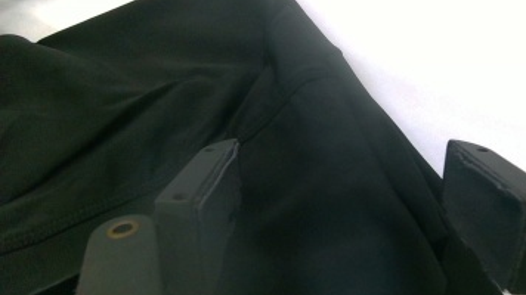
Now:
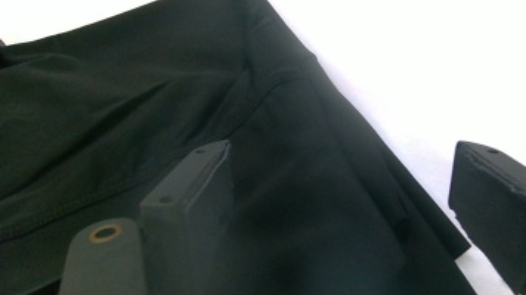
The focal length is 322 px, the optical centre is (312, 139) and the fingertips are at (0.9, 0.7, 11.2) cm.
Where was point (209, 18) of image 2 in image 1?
[222, 6]
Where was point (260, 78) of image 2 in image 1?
[284, 75]
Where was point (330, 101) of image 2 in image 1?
[358, 100]
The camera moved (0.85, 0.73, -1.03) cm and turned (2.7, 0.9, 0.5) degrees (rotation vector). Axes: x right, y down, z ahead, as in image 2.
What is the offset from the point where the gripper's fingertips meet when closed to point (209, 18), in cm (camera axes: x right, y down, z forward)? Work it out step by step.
Match in image 1: (222, 6)
Lens distortion: small
Without the rotation = (222, 6) rotated by (-2.7, -0.9, -0.5) degrees = (217, 24)
Disparity in x = 217 − 209 = 8 px, too small to triangulate
Depth ≈ 21.5 cm
Right of the camera ≈ -7.0 cm
Down from the camera ≈ -8.2 cm
From the fingertips = (right, down, depth) − fingertips = (-7.0, -8.2, 21.5) − (0.9, 0.7, 11.2) = (-7.9, -8.9, 10.3) cm
If I closed now, would that point be between the fingertips? no
